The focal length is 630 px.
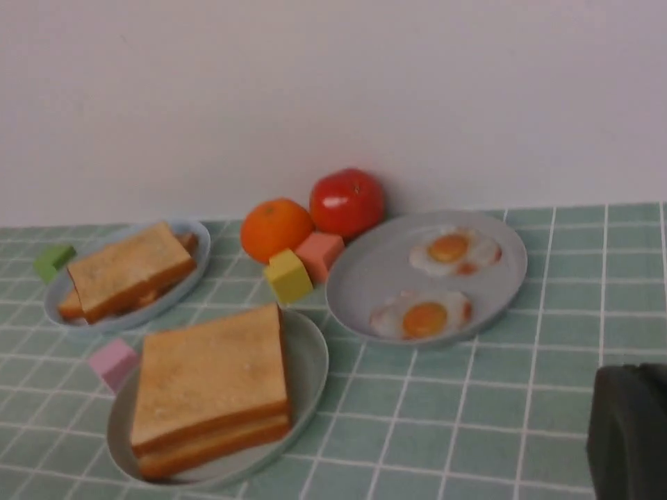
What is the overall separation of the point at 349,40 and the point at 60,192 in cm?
47.8

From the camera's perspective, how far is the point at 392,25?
55.9 cm

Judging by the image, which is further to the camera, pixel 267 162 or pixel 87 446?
pixel 267 162

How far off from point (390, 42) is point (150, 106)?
0.953 ft

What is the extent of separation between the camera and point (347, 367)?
0.53m

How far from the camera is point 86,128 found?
2.522 ft

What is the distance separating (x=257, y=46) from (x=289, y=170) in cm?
14.2

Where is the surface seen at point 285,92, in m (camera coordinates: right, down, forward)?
(-0.047, -0.158, 0.643)

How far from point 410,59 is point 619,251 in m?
0.26

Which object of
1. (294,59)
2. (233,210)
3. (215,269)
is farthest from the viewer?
(233,210)

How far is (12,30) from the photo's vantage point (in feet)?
2.32

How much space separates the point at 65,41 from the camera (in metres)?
0.69

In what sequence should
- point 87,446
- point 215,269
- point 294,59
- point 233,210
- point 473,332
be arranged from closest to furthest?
point 473,332 < point 87,446 < point 294,59 < point 215,269 < point 233,210

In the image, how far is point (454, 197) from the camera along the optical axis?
2.159 ft

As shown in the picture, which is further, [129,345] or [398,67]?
[129,345]

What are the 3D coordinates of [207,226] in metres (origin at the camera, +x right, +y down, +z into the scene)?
(-0.154, -0.029, 0.791)

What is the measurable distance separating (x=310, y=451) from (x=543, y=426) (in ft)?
0.56

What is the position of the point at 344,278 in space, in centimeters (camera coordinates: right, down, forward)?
(1.1, 2.8, 60.9)

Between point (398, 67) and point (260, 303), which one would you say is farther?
point (260, 303)

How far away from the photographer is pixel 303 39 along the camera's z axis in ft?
1.96

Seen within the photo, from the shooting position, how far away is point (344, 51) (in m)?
0.59

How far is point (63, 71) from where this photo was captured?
2.367 ft

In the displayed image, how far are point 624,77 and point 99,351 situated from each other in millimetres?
519
